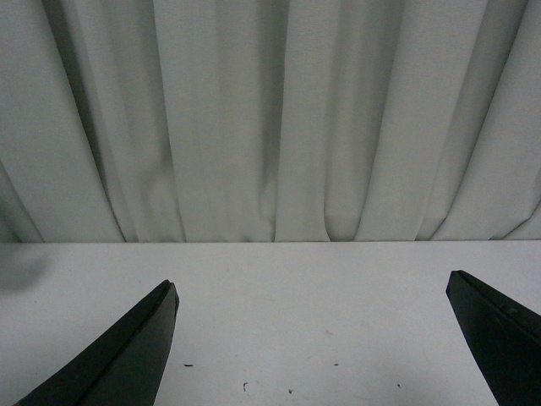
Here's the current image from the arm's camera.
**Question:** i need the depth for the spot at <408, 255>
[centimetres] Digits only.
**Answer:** 50.8

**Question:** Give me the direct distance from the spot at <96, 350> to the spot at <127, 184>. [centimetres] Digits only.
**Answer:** 42.6

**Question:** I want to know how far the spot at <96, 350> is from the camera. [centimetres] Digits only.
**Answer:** 7.1

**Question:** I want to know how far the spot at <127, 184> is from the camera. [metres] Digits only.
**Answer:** 0.460

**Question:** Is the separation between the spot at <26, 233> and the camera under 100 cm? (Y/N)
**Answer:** Y

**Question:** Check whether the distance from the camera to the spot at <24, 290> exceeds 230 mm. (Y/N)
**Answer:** Y

